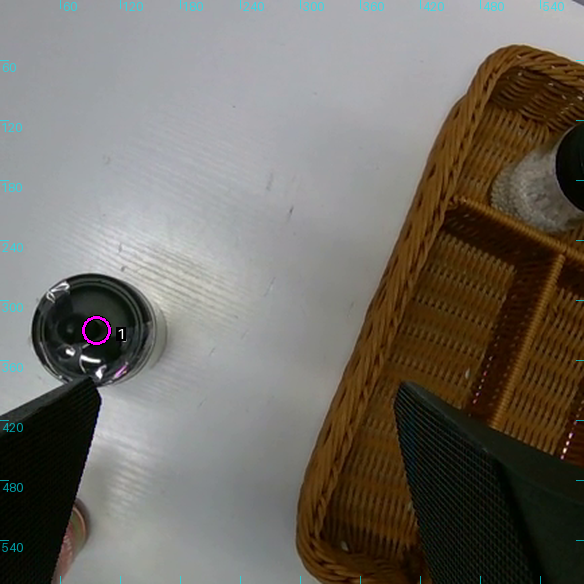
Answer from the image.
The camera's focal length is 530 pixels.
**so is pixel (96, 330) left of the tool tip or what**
Yes

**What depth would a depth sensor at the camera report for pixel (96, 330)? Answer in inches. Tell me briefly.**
10.7 inches from the camera.

